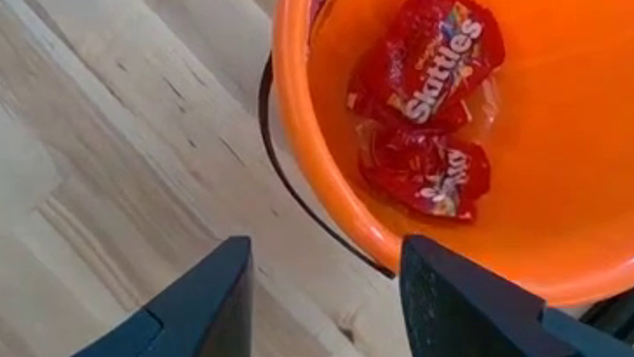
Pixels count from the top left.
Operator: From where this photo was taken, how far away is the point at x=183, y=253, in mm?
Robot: Its depth is about 302 mm.
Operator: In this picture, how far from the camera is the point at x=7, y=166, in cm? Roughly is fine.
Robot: It's 29 cm away.
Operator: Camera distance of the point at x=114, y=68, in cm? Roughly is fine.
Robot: Estimated at 29 cm.
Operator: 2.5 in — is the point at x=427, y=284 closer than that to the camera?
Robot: no
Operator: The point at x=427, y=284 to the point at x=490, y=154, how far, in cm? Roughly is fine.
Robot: Around 22 cm, point to point.
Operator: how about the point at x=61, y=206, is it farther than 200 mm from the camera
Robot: yes
